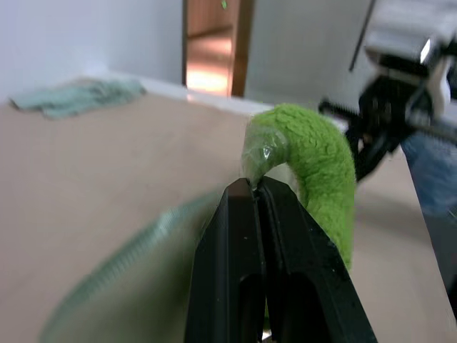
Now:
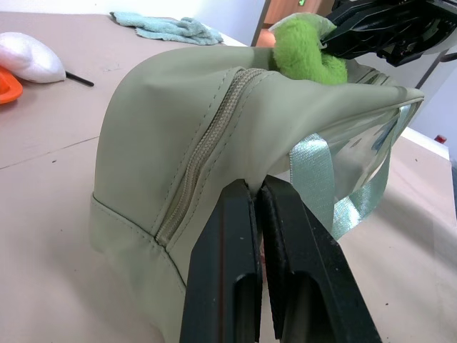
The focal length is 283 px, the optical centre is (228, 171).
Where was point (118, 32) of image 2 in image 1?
[21, 121]
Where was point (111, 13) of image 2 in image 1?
[10, 99]
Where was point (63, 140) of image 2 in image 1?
out of view
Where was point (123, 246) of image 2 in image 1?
out of view
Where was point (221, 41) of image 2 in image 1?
[144, 92]
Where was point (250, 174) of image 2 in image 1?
moved
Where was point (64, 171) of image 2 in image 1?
out of view
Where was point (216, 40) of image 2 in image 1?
[137, 93]
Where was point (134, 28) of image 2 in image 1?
[41, 109]
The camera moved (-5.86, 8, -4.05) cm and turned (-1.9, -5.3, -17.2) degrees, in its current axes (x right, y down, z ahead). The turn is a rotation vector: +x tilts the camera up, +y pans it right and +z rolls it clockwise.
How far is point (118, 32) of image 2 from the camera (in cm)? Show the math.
Match in image 1: (21, 121)
Lens distortion: small
With the camera's turn undone = (21, 121) rotated by (1.9, 5.3, 17.2) degrees = (80, 62)
Shift in x = 80 - 118 = -38 px
Pixels from centre = 80 - 228 = -148 px
Depth = (focal length · move right - pixels from centre · move ahead) / shift = (283 · (-5.86) - (-148) · (-4.05)) / (-38) = (-1658.38 - 599.4) / (-38) = -2257.78 / (-38) = 59.4 cm
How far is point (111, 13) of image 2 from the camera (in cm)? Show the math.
Match in image 1: (10, 99)
Lens distortion: small
With the camera's turn undone = (10, 99) rotated by (1.9, 5.3, 17.2) degrees = (76, 39)
Shift in x = 76 - 111 = -35 px
Pixels from centre = 76 - 228 = -152 px
Depth = (focal length · move right - pixels from centre · move ahead) / shift = (283 · (-5.86) - (-152) · (-4.05)) / (-35) = (-1658.38 - 615.6) / (-35) = -2273.98 / (-35) = 65.0 cm
